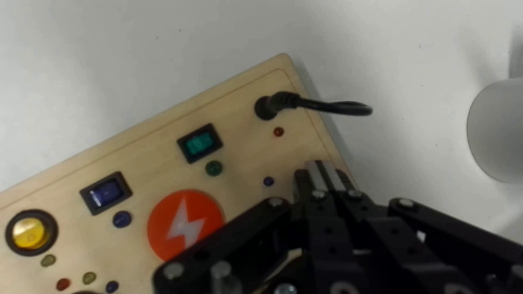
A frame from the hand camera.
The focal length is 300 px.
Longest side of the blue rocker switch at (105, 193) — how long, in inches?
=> It measures roughly 0.9 in.
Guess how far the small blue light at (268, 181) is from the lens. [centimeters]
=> About 16.6 cm.
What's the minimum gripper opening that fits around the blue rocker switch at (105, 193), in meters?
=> 0.014 m
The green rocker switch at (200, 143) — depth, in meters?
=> Around 0.161 m.
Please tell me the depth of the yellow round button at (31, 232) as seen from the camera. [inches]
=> 5.7 in from the camera.
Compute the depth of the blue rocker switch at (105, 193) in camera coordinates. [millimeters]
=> Looks like 152 mm.
